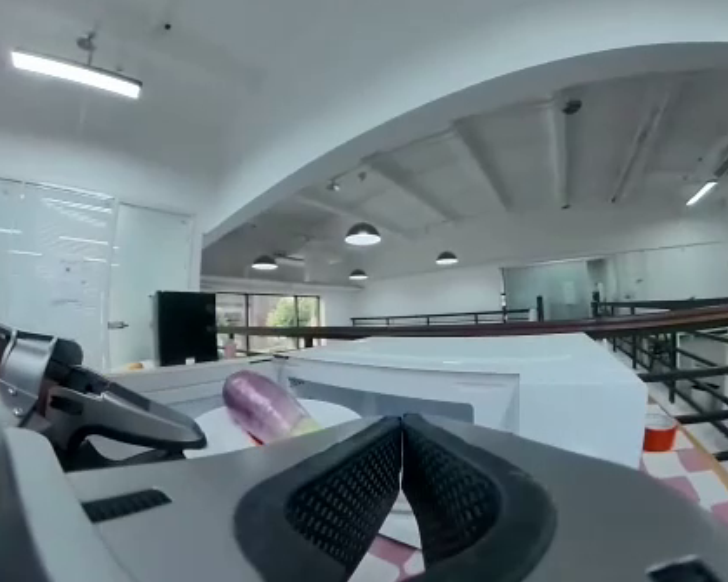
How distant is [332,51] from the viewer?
1.803 meters

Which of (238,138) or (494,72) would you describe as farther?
(238,138)

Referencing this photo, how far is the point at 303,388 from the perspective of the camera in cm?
42.5

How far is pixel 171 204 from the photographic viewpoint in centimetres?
287.0

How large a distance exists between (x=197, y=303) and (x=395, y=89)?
186.9 cm

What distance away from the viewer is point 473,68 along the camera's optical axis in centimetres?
106.1

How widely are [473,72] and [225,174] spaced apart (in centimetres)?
301.2

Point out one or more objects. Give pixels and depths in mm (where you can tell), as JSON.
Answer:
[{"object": "eggplant", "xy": [261, 402], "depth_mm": 201}, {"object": "black railing", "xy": [721, 348]}]

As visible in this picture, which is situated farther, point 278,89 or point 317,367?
point 278,89

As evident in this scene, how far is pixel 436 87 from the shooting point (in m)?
1.199

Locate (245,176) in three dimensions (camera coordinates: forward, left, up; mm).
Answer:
(2573, 1263, 1183)

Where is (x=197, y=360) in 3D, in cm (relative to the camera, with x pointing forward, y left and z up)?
(162.6, 111.8, -45.8)

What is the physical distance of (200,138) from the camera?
3.020 meters

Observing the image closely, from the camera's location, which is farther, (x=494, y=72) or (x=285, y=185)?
(x=285, y=185)

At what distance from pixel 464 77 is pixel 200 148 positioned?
11.282 feet

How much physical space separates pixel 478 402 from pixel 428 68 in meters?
1.766

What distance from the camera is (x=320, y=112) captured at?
1834mm

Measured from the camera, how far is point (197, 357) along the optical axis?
162.9cm
